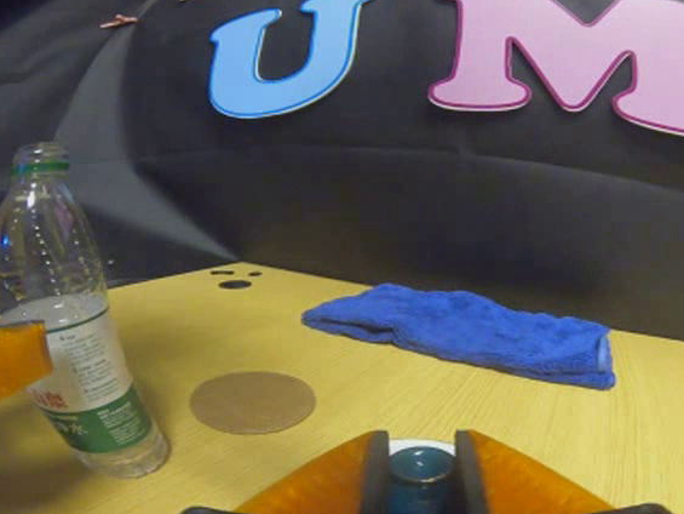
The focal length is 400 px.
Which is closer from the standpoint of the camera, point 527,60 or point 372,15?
point 527,60

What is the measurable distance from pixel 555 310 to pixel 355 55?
53.3 centimetres

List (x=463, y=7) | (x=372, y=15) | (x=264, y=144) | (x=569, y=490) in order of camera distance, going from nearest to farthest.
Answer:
1. (x=569, y=490)
2. (x=463, y=7)
3. (x=372, y=15)
4. (x=264, y=144)

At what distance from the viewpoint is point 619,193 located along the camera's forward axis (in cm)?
38.0

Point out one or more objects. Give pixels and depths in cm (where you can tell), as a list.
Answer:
- teacup lid (418,472): 10.8 cm
- blue towel (478,333): 41.4 cm
- round coaster (253,401): 29.4 cm
- water bottle (69,340)

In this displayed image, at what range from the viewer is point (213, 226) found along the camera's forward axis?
801 mm

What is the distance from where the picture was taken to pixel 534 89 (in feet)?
1.323

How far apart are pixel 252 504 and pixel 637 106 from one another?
0.533 meters

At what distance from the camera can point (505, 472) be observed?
9.2cm

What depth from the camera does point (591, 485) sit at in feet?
0.535

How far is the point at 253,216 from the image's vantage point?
2.385 ft

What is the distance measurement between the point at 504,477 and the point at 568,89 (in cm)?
48.4

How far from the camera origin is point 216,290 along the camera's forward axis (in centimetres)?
63.6

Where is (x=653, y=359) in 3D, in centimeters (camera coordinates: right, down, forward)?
(36.3, 13.0, 33.0)

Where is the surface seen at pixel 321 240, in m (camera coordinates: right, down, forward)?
(-0.036, -0.032, 0.659)

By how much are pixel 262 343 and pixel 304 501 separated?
345 mm

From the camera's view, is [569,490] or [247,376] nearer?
[569,490]

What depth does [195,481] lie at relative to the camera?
19.1cm
